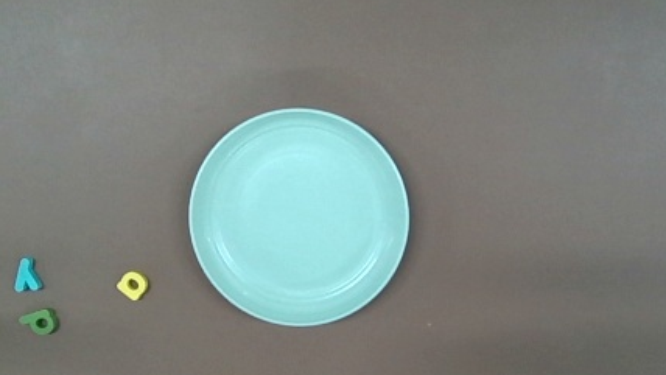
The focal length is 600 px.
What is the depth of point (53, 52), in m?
0.548
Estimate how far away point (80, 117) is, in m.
0.559
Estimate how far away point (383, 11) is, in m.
0.532
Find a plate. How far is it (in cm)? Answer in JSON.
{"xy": [299, 201], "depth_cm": 56.1}
